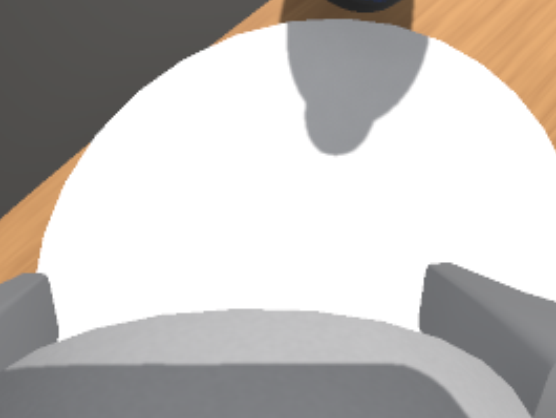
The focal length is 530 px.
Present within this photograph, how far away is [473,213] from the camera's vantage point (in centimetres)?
24.7

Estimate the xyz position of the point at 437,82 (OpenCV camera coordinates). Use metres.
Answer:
(0.072, -0.054, 0.225)

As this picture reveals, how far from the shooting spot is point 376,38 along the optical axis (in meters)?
0.21

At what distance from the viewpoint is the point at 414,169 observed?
0.790 feet

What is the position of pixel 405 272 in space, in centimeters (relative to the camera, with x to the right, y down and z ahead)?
(6.0, 3.1, 24.6)

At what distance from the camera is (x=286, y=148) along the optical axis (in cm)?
22.7

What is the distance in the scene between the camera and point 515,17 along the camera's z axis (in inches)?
9.71

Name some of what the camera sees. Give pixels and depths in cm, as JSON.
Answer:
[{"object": "plate", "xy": [311, 183], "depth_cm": 23.3}]

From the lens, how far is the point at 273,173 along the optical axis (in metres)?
0.23

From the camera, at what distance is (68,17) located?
209mm

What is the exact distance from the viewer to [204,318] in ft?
0.14
